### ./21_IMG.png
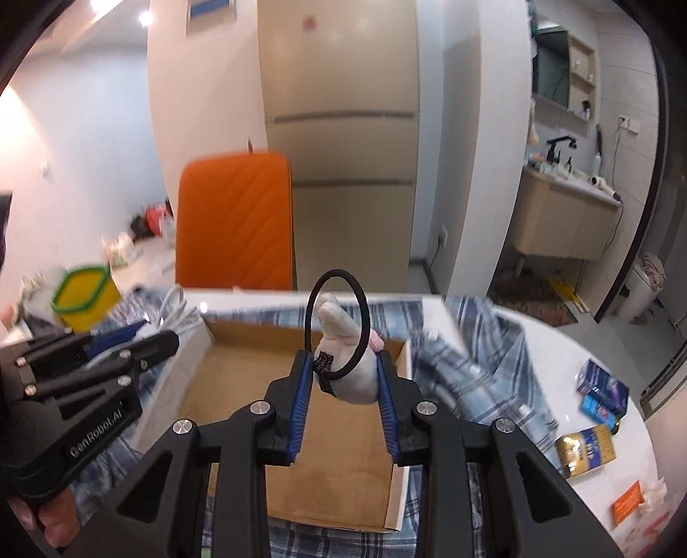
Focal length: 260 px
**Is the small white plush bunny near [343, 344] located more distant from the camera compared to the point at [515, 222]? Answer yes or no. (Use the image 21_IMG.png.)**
no

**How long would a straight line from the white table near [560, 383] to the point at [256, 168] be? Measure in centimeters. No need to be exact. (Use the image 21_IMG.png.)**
62 cm

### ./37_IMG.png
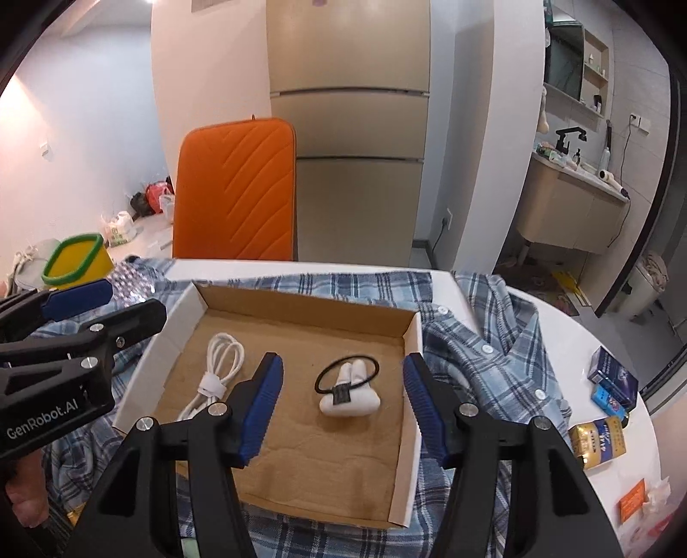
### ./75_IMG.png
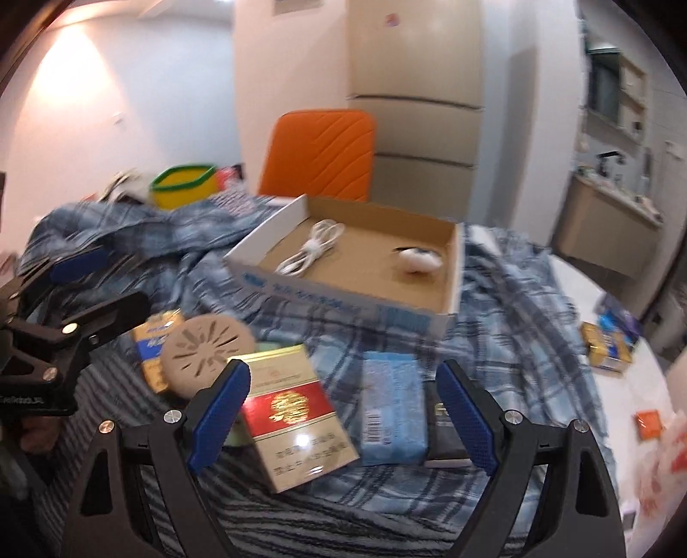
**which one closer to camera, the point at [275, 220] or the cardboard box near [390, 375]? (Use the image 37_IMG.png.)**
The nearer one is the cardboard box near [390, 375].

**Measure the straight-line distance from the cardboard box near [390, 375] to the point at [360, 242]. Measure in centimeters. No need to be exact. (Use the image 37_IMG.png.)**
~87 cm

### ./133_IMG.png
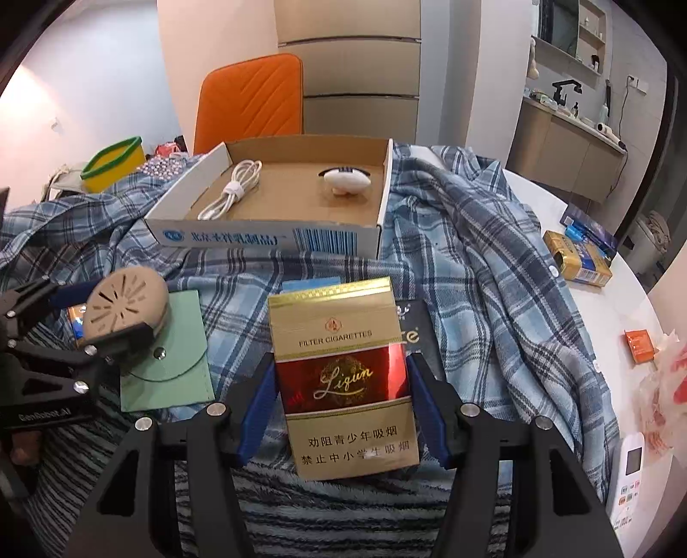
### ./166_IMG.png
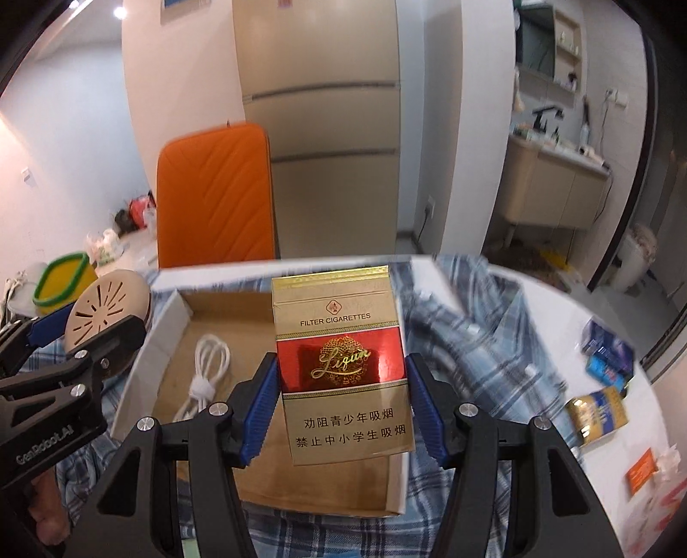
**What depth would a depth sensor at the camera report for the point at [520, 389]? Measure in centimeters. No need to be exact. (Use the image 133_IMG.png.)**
The camera is 12 cm from the point at [520, 389].

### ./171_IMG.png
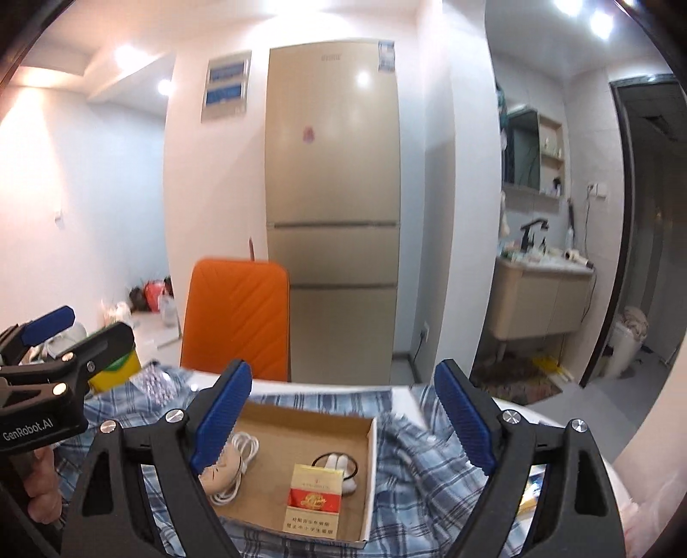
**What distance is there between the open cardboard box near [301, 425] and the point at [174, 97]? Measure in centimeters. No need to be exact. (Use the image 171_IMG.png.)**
Just about 204 cm.

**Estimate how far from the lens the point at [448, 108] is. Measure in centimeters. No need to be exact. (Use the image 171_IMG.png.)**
Its depth is about 92 cm.

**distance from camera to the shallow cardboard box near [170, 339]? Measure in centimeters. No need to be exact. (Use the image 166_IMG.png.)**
24 cm.

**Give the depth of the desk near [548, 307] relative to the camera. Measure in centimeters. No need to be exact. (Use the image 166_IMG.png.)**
Depth: 27 cm.

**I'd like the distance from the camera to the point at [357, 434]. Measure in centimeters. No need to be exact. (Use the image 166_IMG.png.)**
Maybe 10 cm.

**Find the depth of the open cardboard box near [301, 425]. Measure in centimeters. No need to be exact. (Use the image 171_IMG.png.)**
Around 34 cm.

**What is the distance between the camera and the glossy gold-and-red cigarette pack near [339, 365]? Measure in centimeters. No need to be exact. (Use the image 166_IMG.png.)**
The camera is 11 cm from the glossy gold-and-red cigarette pack near [339, 365].

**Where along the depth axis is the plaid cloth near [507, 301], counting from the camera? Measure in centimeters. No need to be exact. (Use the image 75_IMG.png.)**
25 cm from the camera.

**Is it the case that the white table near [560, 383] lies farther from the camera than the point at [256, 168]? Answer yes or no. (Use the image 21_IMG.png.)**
no

